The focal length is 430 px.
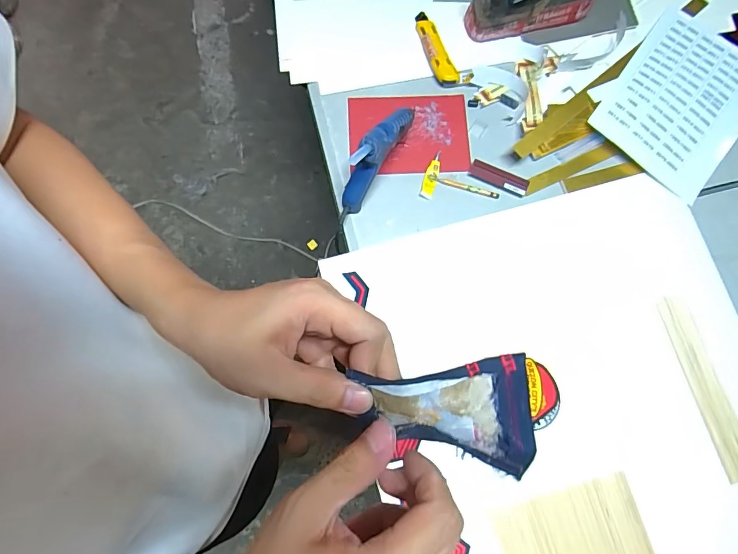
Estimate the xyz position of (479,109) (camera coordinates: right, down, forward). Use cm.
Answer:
(18.5, -28.2, 71.9)

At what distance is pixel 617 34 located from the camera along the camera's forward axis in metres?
0.739

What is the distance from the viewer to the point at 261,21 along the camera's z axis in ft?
4.986

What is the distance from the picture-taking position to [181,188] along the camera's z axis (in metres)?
1.410

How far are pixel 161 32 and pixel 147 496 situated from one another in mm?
1782

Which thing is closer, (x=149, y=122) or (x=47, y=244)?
(x=47, y=244)

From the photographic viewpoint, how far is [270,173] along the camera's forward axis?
56.49 inches

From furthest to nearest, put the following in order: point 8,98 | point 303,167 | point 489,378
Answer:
1. point 303,167
2. point 8,98
3. point 489,378

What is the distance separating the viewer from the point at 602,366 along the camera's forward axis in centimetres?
63.7

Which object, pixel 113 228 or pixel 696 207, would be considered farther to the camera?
pixel 696 207

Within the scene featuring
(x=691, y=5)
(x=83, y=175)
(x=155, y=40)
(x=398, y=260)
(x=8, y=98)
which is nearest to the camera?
(x=8, y=98)

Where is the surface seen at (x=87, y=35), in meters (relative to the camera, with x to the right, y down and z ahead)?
(-0.996, -0.854, 1.515)

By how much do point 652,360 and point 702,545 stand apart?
24.9 centimetres

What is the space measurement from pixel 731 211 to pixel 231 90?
4.737 feet

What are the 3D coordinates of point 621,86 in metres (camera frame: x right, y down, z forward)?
(0.412, -0.310, 0.698)

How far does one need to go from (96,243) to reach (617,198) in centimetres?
70.8

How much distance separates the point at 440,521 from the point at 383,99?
666 millimetres

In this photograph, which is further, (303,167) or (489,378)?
(303,167)

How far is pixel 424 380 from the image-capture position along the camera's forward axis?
223 mm

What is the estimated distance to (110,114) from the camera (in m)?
1.493

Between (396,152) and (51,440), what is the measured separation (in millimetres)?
589

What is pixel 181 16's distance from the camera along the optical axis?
5.211ft

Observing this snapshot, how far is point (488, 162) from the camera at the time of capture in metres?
0.703
